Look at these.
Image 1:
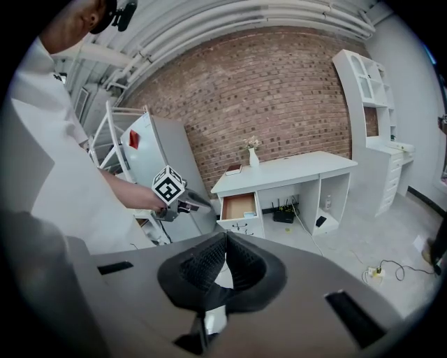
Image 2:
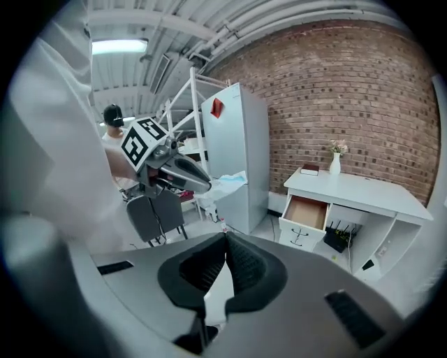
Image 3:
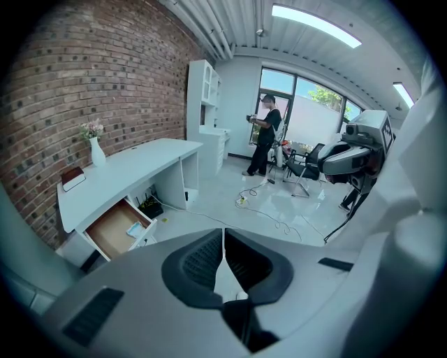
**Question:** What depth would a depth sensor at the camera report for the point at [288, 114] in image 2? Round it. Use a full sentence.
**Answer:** Measured from the camera, the point at [288, 114] in image 2 is 3 ft away.

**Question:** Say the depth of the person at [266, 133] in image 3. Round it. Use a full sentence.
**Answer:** The person at [266, 133] in image 3 sits 6 ft from the camera.

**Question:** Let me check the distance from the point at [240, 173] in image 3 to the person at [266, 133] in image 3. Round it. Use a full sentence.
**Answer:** Going straight from the point at [240, 173] in image 3 to the person at [266, 133] in image 3 covers 3 ft.

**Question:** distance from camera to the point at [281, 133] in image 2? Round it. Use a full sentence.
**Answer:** Seen from the camera, the point at [281, 133] in image 2 lies at a depth of 4 ft.

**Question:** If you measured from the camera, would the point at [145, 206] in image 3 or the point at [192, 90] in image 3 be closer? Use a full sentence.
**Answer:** The nearer to the camera, of the point at [145, 206] in image 3 and the point at [192, 90] in image 3, is the point at [145, 206] in image 3.

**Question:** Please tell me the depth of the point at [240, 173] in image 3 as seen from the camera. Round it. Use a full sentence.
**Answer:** Along the camera's viewing axis, the point at [240, 173] in image 3 is 8 ft out.

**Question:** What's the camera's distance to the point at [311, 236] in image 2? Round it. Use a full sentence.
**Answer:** The camera is separated from the point at [311, 236] in image 2 by 2 ft.

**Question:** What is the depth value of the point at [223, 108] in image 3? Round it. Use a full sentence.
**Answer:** The point at [223, 108] in image 3 sits 9 ft from the camera.

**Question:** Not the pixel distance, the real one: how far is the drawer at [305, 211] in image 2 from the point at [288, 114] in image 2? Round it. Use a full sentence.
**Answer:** The distance of the drawer at [305, 211] in image 2 from the point at [288, 114] in image 2 is about 4 ft.

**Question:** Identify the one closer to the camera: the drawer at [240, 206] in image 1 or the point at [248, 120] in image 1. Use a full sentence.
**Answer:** The drawer at [240, 206] in image 1 and the point at [248, 120] in image 1 differ in depth, and the closer of them is the drawer at [240, 206] in image 1.

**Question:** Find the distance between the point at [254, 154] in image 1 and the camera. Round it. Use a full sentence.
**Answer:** The depth at the point at [254, 154] in image 1 is 4 ft.

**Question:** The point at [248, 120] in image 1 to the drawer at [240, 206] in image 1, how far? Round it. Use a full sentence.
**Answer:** The segment joining the point at [248, 120] in image 1 and the drawer at [240, 206] in image 1 has a length of 3 ft.

